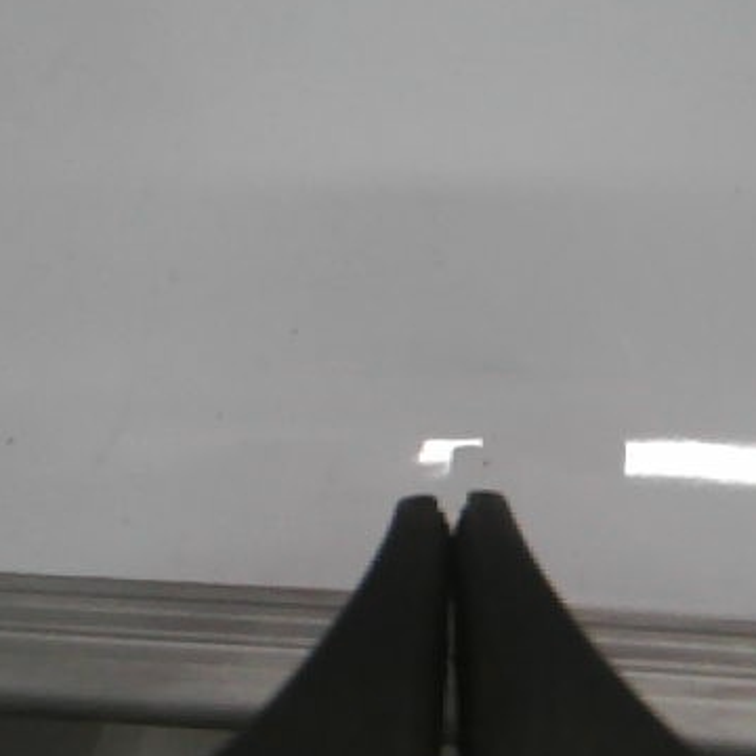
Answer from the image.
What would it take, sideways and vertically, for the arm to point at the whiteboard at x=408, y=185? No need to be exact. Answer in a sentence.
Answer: Translate 8 mm left and 28 mm up.
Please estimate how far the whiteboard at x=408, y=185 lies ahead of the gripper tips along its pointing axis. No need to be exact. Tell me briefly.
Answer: Looks like 65 mm.
